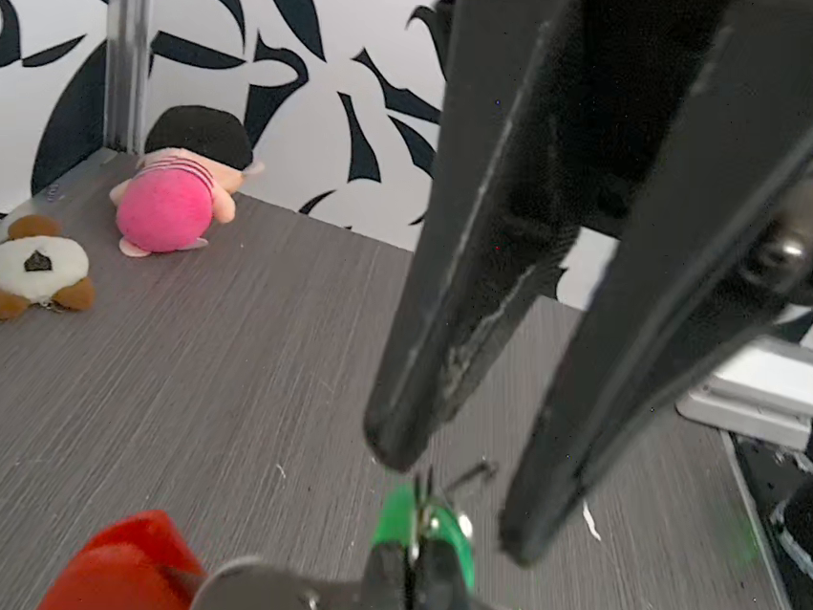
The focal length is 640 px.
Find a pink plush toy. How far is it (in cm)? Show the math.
Position in the image: (202, 160)
Opposite edges: (140, 256), (229, 115)
Size in pixels = √((229 - 140)² + (256 - 115)²) = 167 px
True size ≈ 17.2 cm
Distance = focal length · true size / size in pixels = 640 · 17.2 / 167 = 65.9 cm
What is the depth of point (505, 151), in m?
0.095
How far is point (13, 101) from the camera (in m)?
0.617
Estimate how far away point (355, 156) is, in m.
0.799
